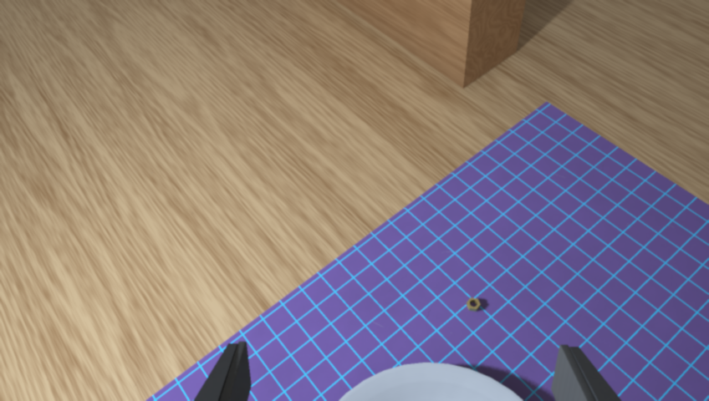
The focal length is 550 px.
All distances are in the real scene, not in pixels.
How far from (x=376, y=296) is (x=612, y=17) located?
155.4 cm

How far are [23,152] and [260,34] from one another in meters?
0.780

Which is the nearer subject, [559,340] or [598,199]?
[559,340]

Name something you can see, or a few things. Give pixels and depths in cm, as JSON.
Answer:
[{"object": "nut", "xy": [474, 301], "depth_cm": 45.5}]

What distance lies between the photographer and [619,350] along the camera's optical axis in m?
0.424

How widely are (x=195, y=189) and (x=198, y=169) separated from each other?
2.63 inches

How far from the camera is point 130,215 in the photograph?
1.390m

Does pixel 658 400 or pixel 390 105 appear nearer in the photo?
pixel 658 400

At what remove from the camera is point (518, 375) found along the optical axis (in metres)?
0.420

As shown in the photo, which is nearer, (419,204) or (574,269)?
(574,269)

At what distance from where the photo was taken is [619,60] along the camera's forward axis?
1555 mm

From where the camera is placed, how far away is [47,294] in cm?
127.8

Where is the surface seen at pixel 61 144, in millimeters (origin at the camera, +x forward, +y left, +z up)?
(1559, 834, 158)

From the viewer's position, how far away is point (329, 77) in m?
1.623

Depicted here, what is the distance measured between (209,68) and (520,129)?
4.369 feet

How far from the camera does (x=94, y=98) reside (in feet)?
5.455

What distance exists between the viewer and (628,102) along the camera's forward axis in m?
1.461

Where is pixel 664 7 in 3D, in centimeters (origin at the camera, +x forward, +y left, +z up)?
(166.9, -94.3, 58.7)
